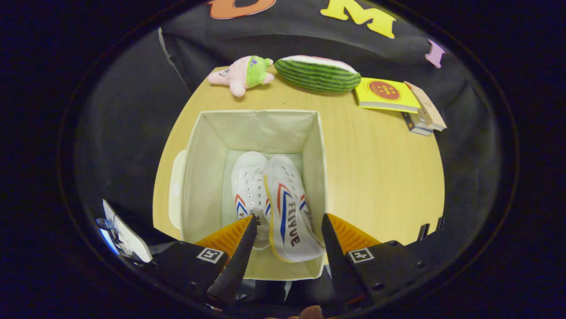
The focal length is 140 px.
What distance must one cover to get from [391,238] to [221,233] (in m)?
0.378

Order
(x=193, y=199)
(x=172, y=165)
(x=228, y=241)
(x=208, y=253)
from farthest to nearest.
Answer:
(x=172, y=165)
(x=193, y=199)
(x=228, y=241)
(x=208, y=253)

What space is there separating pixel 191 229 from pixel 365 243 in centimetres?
19.1

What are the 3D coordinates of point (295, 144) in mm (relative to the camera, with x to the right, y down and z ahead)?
(14, -34, 248)

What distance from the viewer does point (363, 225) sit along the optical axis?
24.6 cm

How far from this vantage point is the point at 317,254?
0.394 feet

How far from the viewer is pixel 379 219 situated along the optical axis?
250mm

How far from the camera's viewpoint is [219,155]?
240 mm

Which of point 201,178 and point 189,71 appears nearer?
point 201,178

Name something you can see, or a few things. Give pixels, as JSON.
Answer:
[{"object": "wooden table", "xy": [380, 177]}]

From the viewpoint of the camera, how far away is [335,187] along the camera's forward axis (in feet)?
0.900

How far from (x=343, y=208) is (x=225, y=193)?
23.7 cm

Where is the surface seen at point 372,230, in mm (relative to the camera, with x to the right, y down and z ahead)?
(194, 179, 241)

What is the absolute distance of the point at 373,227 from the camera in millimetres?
243

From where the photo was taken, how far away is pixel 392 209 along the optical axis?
0.259 metres

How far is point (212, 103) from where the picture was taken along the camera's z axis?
31.0 centimetres

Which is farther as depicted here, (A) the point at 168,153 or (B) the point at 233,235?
(A) the point at 168,153

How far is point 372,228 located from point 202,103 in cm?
56.1
